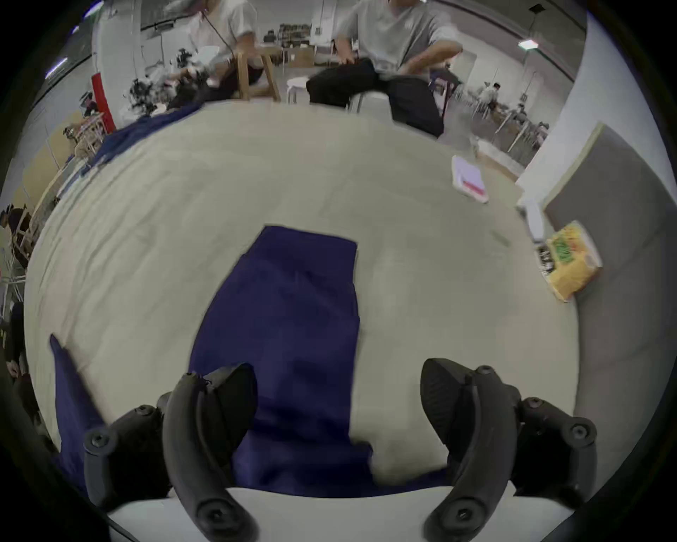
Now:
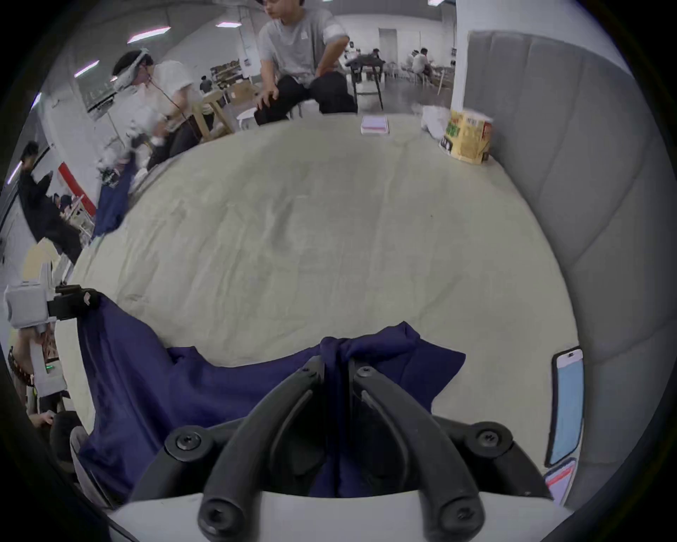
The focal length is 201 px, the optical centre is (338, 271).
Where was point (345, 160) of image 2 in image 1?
[441, 252]
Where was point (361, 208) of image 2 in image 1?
hidden
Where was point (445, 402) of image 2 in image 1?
out of view
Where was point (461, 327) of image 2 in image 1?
out of view
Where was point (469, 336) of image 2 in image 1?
out of view
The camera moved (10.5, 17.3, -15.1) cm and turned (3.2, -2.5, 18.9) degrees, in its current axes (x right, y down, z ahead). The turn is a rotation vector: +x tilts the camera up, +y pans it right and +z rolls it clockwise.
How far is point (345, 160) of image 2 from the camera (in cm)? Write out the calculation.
Same point in image 1: (441, 252)
Lens distortion: too large to triangulate
Depth ~ 36.5 cm
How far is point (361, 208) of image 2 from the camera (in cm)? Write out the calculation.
Same point in image 1: hidden, so can't triangulate
Depth ~ 28.4 cm
